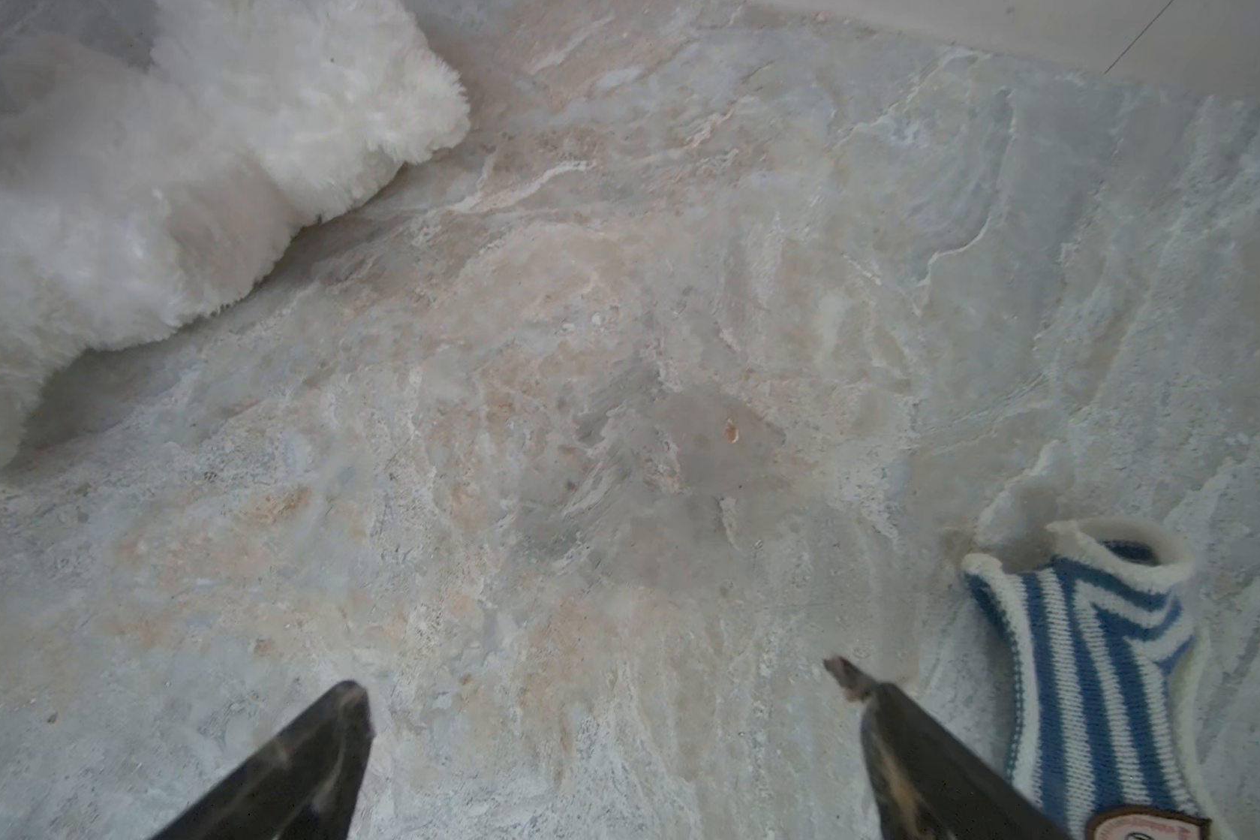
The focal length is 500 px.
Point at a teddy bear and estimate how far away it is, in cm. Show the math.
Position in the image: (144, 173)
Edges: (18, 44), (207, 316)
Span in the image = √((207 - 18)² + (316 - 44)²) = 331 px
Real span ≈ 14.2 cm
Depth = focal length × real span / span in the image = 500 × 14.2 / 331 = 21.5 cm
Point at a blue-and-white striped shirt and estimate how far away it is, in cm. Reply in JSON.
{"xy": [1095, 664], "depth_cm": 21.9}
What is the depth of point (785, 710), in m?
0.23
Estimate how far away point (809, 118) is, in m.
0.33
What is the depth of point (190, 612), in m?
0.23
